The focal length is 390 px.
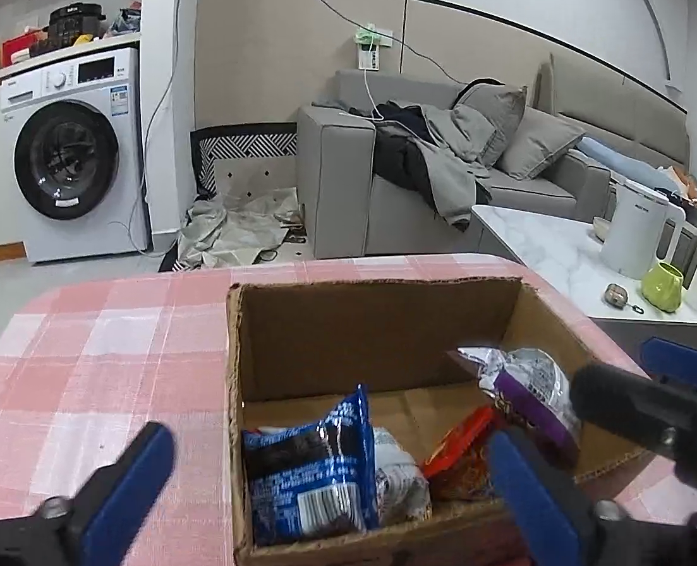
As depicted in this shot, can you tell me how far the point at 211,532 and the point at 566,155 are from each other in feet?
8.313

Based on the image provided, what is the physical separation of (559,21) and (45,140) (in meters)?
3.785

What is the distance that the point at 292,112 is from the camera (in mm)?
2458

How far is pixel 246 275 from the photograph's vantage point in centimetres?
57.3

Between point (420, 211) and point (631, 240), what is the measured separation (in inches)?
40.44

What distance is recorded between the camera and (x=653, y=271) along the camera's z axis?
0.868 metres

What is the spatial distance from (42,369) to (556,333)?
0.555m

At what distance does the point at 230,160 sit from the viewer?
247.8 centimetres

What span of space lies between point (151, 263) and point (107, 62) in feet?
3.688

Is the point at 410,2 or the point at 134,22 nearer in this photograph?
the point at 134,22

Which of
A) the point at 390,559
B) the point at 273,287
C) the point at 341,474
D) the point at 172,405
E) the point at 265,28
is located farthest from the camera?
the point at 265,28

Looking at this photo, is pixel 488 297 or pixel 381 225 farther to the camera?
pixel 381 225

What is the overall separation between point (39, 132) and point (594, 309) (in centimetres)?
248.0

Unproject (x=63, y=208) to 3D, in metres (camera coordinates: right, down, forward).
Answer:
(-1.514, -0.444, 1.660)

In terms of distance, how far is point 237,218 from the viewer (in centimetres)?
232.8

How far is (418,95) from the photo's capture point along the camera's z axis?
232.9 centimetres

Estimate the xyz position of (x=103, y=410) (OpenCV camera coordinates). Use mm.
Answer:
(-247, 123, 321)

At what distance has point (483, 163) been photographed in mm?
2026

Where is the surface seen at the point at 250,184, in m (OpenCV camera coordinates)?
(-0.668, -0.692, 2.583)

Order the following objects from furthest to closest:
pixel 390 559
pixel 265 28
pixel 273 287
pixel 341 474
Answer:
pixel 265 28 > pixel 273 287 > pixel 341 474 > pixel 390 559

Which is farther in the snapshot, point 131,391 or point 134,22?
point 134,22

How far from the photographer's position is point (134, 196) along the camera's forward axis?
5.978 ft

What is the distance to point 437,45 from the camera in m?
2.368
